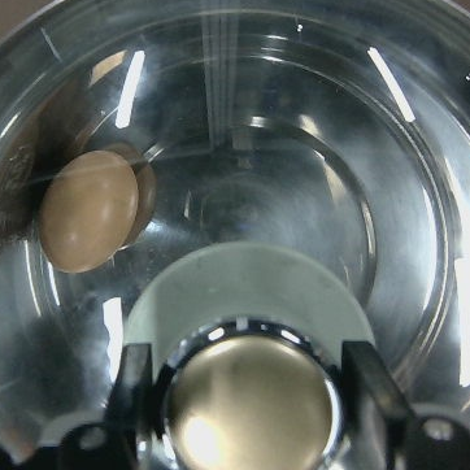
(1) sideways and vertical correction to aim the gripper at the egg at 90,203 in cm?
Solution: left by 6.2 cm / up by 2.6 cm
